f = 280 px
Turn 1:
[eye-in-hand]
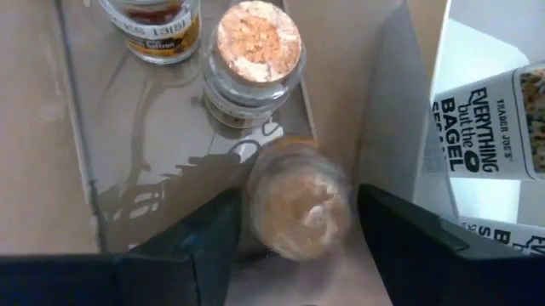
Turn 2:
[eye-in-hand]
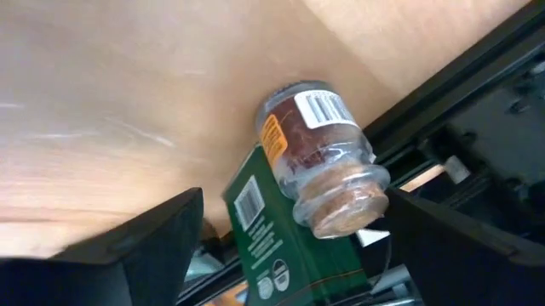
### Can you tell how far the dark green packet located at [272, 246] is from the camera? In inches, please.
That's 4.9 inches.

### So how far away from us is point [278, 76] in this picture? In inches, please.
I'd estimate 4.4 inches.

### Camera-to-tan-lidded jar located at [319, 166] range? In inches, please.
Looks like 4.0 inches.

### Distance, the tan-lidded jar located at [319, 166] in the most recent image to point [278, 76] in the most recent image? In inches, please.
I'd say 1.6 inches.

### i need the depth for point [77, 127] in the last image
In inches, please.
Somewhere near 4.0 inches.

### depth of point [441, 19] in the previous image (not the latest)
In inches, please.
It's about 4.5 inches away.

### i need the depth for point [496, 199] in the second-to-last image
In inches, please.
Maybe 7.7 inches.

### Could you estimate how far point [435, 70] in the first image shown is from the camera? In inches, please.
Point [435, 70] in the first image shown sits about 4.4 inches away.

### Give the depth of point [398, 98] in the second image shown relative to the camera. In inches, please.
Estimated at 5.9 inches.

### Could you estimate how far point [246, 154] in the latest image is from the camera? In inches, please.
It's 5.8 inches away.

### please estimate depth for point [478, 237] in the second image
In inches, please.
The camera is 2.7 inches from point [478, 237] in the second image.

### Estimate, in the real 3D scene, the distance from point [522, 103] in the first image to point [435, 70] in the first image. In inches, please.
Around 1.2 inches.

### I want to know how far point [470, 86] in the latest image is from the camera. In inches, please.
5.2 inches or so.

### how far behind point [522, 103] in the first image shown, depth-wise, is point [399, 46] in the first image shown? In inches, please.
By about 1.9 inches.

